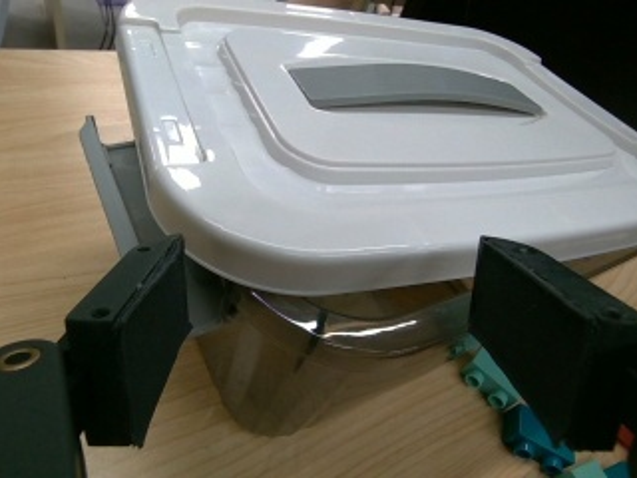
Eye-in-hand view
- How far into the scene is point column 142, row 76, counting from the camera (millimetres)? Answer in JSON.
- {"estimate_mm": 137}
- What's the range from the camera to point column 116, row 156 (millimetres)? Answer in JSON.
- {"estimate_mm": 147}
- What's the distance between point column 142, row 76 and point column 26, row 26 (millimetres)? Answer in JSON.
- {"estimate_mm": 1875}
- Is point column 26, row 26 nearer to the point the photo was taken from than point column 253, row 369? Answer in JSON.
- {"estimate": false}
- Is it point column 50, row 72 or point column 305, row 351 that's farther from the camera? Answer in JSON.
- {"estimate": "point column 50, row 72"}
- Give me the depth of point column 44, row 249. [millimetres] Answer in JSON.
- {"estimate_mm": 237}
